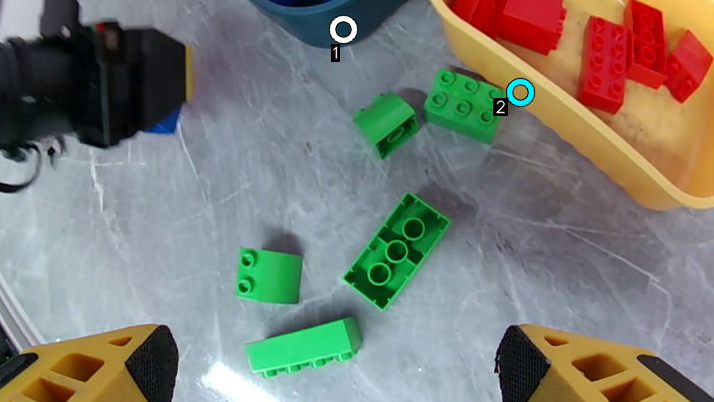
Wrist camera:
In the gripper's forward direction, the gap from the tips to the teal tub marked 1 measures 8.6 inches.
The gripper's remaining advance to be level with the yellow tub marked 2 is 6.3 inches.
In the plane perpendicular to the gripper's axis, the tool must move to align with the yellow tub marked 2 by 4.3 inches right and 0.4 inches up.
